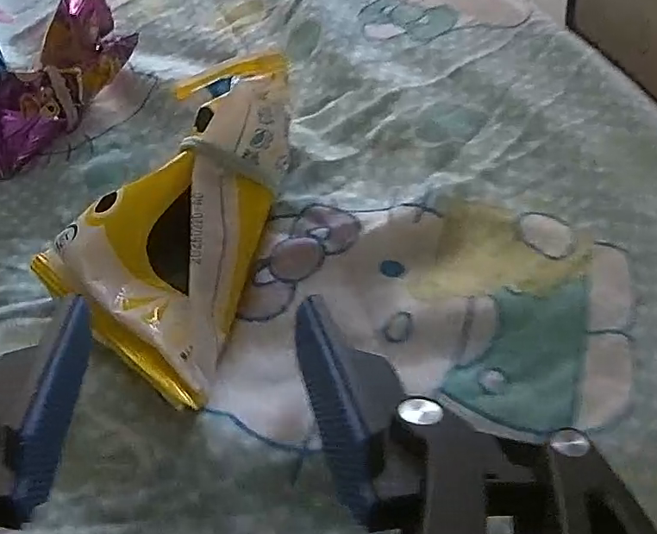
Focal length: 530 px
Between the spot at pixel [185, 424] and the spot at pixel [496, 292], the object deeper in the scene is the spot at pixel [496, 292].
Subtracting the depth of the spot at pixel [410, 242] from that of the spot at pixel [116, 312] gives -23 mm.
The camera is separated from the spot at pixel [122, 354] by 133 mm.
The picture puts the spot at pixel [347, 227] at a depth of 163 mm.
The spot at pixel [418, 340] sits 143 mm from the camera.
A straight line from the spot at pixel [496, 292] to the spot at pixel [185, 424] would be 91 mm long.
